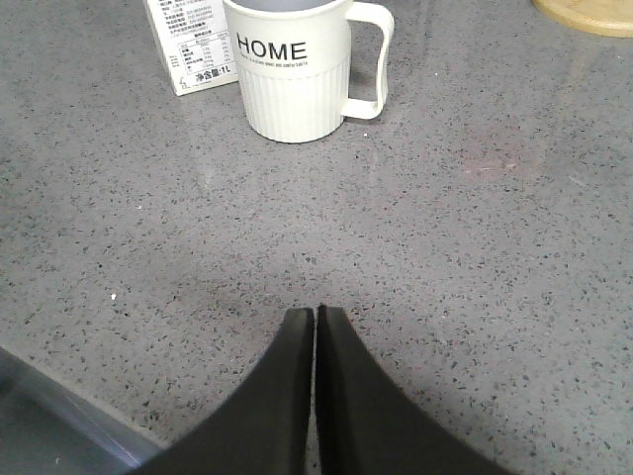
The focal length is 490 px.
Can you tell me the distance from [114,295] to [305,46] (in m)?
0.177

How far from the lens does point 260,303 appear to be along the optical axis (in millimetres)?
258

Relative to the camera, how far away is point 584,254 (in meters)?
0.274

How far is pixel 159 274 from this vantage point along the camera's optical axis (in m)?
0.274

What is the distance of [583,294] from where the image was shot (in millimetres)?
257

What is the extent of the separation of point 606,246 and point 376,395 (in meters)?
0.256

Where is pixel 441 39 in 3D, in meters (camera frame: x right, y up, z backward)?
(0.113, 0.164, -0.431)

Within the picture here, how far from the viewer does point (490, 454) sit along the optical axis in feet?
0.677

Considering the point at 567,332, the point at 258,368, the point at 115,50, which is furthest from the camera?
the point at 115,50

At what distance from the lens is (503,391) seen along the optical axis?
22.4 cm

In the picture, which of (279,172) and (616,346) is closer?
(616,346)

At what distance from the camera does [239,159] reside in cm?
33.5

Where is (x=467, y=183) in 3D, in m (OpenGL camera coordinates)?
(0.099, 0.027, -0.315)

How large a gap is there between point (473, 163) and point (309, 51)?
13.1 centimetres

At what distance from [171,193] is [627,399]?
10.65 inches

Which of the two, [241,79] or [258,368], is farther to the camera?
[241,79]

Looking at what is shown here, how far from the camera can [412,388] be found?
0.739 feet

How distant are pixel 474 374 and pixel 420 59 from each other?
0.278 metres

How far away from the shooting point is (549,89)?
0.380 metres

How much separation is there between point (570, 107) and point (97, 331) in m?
0.352

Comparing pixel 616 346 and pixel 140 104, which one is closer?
pixel 616 346

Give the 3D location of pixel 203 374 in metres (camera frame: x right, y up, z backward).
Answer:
(-0.053, -0.071, -0.234)

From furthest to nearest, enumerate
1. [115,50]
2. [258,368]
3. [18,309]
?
[115,50] > [18,309] > [258,368]
